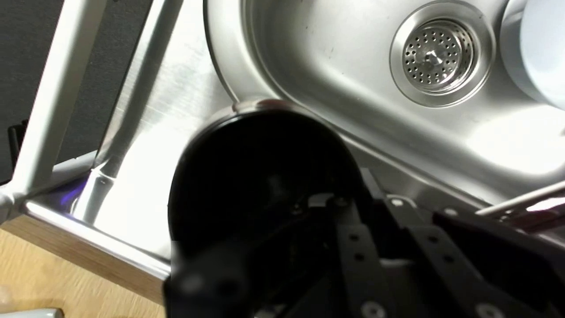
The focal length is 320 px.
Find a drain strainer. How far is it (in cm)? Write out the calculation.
Location: (438, 47)
Endpoints: (438, 20), (438, 92)
Size in the image = 92 − 20 = 72 px
True size ≈ 7.9 cm
Distance = focal length × true size / size in the image = 320 × 7.9 / 72 = 35.1 cm
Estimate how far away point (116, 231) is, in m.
0.230
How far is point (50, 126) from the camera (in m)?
0.210
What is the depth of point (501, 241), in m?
0.104
